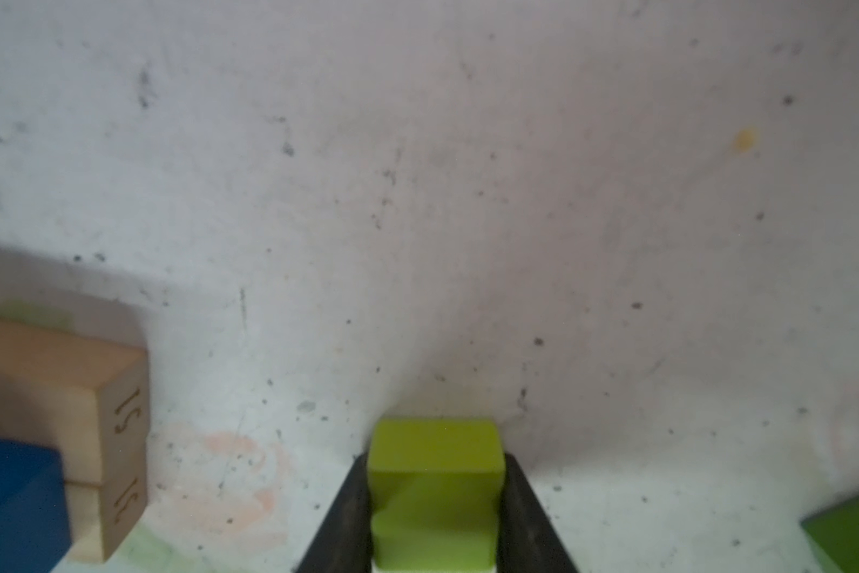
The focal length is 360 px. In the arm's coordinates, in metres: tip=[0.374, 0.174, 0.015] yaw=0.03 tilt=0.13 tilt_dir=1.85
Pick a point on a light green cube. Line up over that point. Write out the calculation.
Light green cube: pixel (435, 486)
Going straight down, the gripper lands at: (430, 477)
Gap right in the image ≈ 0.001 m
Gap up in the image ≈ 0.011 m, after correcting for the viewing angle (in raw pixels, the point is below the landing spot)
Image right, in the arm's axes = (cos(yaw), sin(yaw)) = (cos(0.03), sin(0.03)) = (1.000, 0.030)
Image up, in the arm's axes = (-sin(yaw), cos(yaw)) = (-0.030, 1.000)
Move = gap right · image right + gap up · image up = 0.001 · (1.000, 0.030) + 0.011 · (-0.030, 1.000) = (0.001, 0.011) m
Goal = tip + move = (0.374, 0.174) + (0.001, 0.011) = (0.375, 0.185) m
Distance to move = √(0.001² + 0.011²) = 0.011 m
Already lined up (within 0.02 m)? 0.011 < 0.02, so yes
